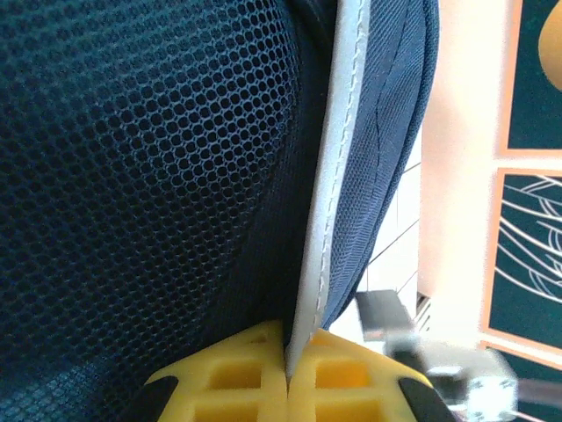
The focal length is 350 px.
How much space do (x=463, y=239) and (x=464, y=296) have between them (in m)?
0.122

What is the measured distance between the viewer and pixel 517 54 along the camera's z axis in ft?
1.677

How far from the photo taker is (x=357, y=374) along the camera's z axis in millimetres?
71

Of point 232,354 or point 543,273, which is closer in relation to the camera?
point 232,354

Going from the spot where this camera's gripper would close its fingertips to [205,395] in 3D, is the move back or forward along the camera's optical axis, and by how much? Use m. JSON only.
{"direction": "back", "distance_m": 0.034}

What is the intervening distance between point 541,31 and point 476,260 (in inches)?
14.94

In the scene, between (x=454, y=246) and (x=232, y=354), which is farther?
(x=454, y=246)

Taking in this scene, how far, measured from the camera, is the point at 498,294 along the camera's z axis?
0.640 meters

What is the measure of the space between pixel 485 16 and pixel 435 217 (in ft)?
1.103

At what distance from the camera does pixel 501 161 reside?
56.6cm

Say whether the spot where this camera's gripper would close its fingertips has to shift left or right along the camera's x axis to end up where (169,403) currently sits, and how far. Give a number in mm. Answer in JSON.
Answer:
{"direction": "left", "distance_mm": 19}

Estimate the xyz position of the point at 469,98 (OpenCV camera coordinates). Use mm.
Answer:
(311, -186, 563)

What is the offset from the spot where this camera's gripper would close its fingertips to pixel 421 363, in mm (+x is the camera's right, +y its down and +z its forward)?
(54, 24, 41)

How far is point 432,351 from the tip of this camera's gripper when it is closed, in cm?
7.7

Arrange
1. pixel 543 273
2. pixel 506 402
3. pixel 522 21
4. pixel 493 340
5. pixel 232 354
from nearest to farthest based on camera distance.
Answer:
1. pixel 232 354
2. pixel 506 402
3. pixel 522 21
4. pixel 543 273
5. pixel 493 340

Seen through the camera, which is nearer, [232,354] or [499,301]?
[232,354]

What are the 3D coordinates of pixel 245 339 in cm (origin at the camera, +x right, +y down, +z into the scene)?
(-0.8, 2.9, 7.9)

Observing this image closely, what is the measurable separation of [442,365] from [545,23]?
22.49 inches

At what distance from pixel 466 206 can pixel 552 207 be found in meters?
0.123

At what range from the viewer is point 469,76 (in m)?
0.553

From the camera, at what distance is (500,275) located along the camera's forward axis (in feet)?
2.055

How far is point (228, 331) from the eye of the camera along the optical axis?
0.315 ft

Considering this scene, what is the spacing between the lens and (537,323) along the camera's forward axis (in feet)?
2.018

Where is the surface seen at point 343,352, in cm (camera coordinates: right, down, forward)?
(1.4, 2.9, 7.3)

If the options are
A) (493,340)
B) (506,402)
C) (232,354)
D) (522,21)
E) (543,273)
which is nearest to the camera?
(232,354)

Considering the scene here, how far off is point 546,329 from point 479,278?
0.438ft

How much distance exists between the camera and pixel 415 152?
21.83 inches
